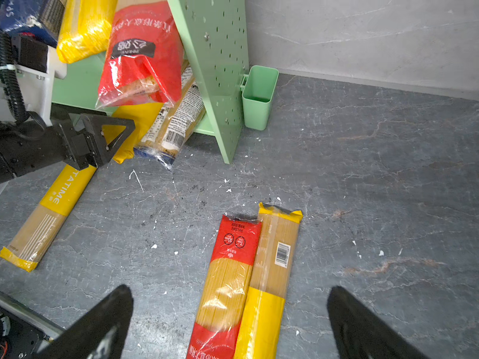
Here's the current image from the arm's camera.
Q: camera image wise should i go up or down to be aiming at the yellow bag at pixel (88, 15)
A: Up, toward the yellow bag at pixel (88, 15).
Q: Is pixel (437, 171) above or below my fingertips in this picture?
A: Pixel (437, 171) appears above the fingertips in the picture.
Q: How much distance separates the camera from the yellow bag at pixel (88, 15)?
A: That's 24.1cm.
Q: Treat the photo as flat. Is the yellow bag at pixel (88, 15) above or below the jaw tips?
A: The yellow bag at pixel (88, 15) appears above the jaw tips in the photo.
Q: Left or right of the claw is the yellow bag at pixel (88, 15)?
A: Left!
